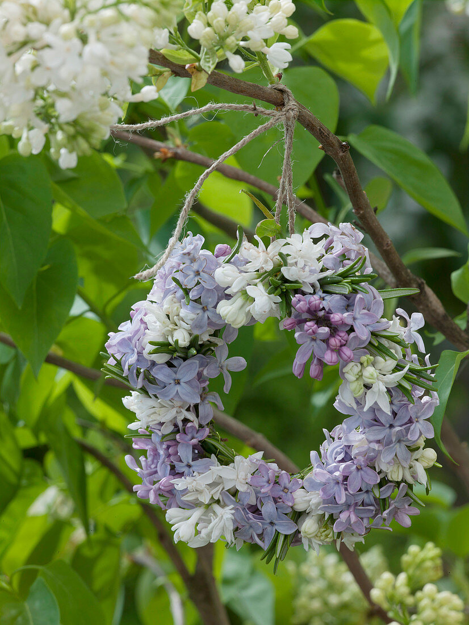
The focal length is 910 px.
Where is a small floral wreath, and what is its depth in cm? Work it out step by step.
Location: (323, 338)
Endpoints: (176, 245), (371, 528)
Apparent size = √((371 - 176)² + (528 - 245)²) = 344 px
Actual size ≈ 14.0 cm
Distance = focal length × actual size / apparent size = 910 × 14.0 / 344 = 37.0 cm
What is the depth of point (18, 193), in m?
0.465
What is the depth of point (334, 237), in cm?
36.9
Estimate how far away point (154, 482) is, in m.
0.389
